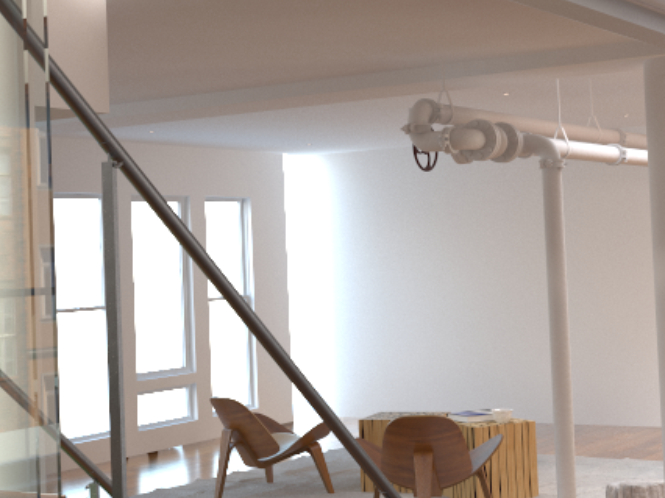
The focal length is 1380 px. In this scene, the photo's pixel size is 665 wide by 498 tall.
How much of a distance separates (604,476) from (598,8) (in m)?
7.16

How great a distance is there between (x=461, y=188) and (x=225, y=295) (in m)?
11.6

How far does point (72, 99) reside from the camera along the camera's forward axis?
2.07m

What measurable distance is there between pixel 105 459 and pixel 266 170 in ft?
11.9

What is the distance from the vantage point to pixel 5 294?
1639 mm

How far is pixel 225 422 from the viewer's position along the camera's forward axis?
9.96 meters

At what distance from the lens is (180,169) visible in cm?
1311

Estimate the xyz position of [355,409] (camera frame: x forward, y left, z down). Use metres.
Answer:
(14.64, -0.24, 1.69)

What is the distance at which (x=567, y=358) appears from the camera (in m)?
7.30

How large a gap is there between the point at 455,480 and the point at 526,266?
17.6ft

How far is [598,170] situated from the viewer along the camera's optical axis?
13112mm

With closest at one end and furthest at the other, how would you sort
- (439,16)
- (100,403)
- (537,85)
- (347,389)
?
(439,16)
(537,85)
(100,403)
(347,389)

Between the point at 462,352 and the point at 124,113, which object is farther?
the point at 462,352

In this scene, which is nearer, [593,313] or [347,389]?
[593,313]

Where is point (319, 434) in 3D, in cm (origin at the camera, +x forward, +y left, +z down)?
(994, 9, 132)

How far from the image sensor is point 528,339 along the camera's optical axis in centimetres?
1354

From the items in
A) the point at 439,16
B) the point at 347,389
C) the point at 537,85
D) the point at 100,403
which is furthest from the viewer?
the point at 347,389

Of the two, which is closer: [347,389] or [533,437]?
[533,437]

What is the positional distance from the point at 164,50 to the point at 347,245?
8160mm

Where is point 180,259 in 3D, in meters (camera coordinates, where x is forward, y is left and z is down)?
(13.19, 1.44, 0.10)

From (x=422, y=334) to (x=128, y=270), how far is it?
3315 millimetres

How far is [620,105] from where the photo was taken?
10900 millimetres

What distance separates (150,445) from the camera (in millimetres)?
12623
